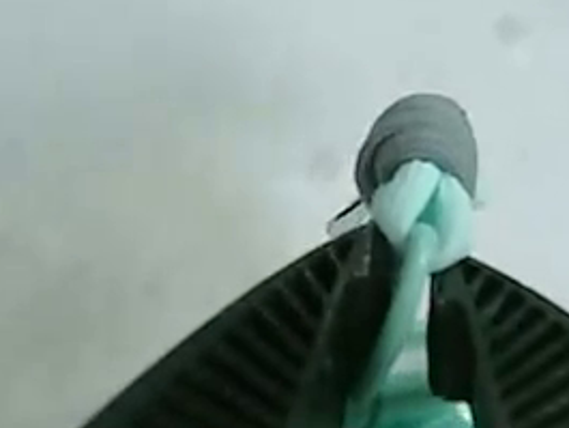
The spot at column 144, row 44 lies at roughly 15in from the camera.
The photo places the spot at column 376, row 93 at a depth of 15in.
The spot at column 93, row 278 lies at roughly 14in from the camera.
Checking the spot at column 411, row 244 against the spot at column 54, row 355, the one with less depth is the spot at column 411, row 244.
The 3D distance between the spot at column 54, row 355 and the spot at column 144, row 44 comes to 5in.
